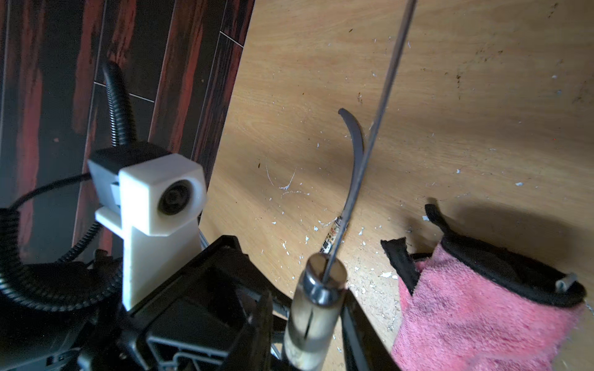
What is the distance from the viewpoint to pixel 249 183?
0.486 metres

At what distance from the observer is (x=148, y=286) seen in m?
0.121

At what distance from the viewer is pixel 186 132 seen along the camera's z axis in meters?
0.619

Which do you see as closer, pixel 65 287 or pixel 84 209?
pixel 65 287

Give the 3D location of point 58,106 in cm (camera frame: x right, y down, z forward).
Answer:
(-50.3, -15.1, 43.3)

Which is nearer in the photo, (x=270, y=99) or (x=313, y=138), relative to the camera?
(x=313, y=138)

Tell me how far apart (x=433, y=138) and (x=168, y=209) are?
26.6 centimetres

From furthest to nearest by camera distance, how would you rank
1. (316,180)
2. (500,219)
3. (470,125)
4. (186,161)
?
1. (316,180)
2. (470,125)
3. (500,219)
4. (186,161)

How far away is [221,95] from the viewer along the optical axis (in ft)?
2.129

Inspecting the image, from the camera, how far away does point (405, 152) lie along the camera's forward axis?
0.850 feet

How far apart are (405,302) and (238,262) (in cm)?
18.5

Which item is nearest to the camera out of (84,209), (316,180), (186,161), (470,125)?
(186,161)

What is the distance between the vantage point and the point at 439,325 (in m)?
0.178

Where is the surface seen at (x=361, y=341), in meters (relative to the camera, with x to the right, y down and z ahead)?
(0.019, 0.045, 0.063)

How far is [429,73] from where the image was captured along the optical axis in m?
0.250

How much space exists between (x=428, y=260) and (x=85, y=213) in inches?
29.12

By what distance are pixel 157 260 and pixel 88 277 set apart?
0.209 ft

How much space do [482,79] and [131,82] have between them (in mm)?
668

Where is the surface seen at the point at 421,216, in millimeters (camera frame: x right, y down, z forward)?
(141, 35, 240)

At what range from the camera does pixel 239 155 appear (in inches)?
20.75

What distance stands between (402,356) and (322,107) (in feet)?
1.064

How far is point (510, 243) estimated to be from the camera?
0.190 metres

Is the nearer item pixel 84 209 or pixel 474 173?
pixel 474 173
